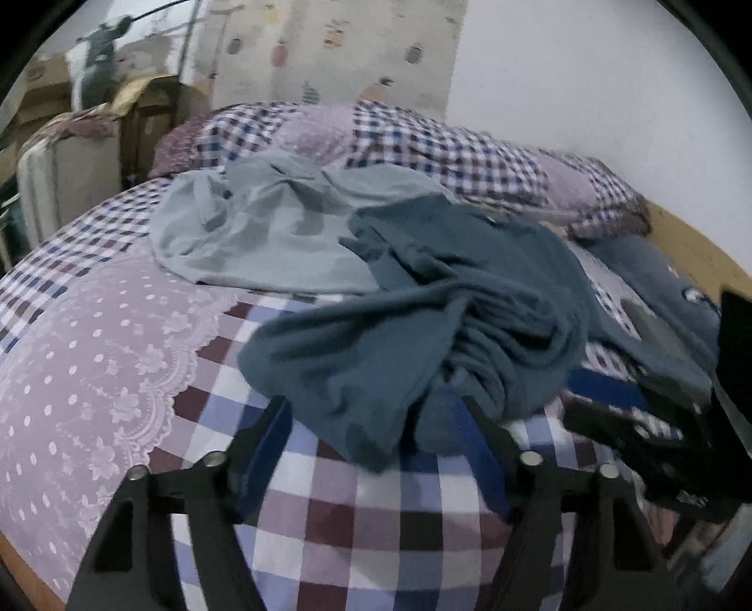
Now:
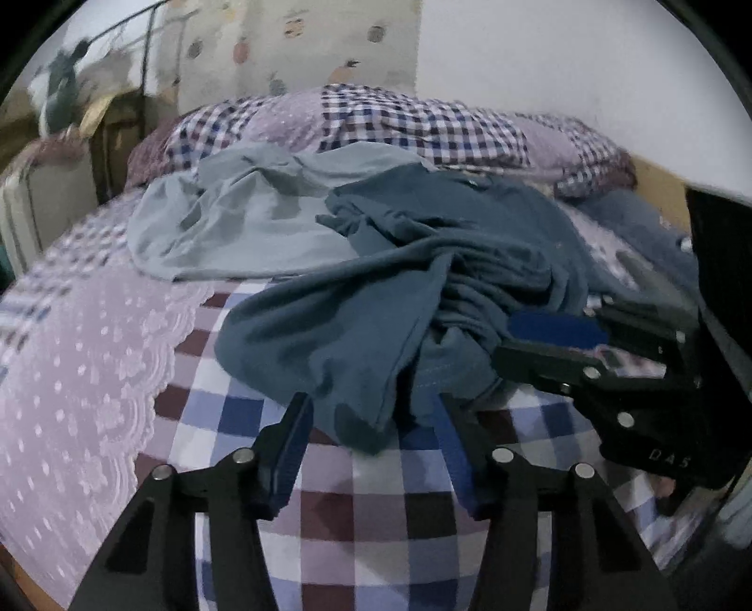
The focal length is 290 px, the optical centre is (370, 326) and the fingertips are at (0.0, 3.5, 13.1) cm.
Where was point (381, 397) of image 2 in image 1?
[391, 423]
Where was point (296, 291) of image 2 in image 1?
[320, 318]
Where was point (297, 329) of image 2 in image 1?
[318, 353]
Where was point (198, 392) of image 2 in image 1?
[218, 397]
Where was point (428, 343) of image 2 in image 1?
[438, 381]
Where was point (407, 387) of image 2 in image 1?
[415, 417]
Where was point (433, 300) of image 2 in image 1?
[446, 342]
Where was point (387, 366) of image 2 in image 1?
[399, 397]
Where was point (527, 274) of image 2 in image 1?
[533, 321]
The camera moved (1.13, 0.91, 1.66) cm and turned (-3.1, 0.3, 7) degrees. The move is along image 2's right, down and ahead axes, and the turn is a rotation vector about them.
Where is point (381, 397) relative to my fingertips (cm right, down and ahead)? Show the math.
In image 1: (391, 423)
Lens distortion: too large to triangulate
Depth by eye ~ 13.4 cm
Right of the camera = (x - centre x) * depth / focal length = (381 - 370) * 13.4 / 290 = 0.5 cm
Down from the camera = (y - centre y) * depth / focal length = (397 - 326) * 13.4 / 290 = 3.3 cm
Offset = (right, down, depth) - fingertips = (0.5, 3.3, 13.4) - (0.0, 3.5, 13.1) = (0.5, -0.2, 0.3) cm
Between the fingers? yes
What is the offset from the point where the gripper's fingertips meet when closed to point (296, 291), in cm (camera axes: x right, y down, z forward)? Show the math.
In image 1: (320, 318)
Lens distortion: too large to triangulate
Depth by eye ~ 16.6 cm
Right of the camera = (x - centre x) * depth / focal length = (296 - 370) * 16.6 / 290 = -4.2 cm
Down from the camera = (y - centre y) * depth / focal length = (291 - 326) * 16.6 / 290 = -2.0 cm
Offset = (right, down, depth) - fingertips = (-4.2, -2.0, 16.6) - (0.0, 3.5, 13.1) = (-4.2, -5.5, 3.5) cm
Between the fingers? no
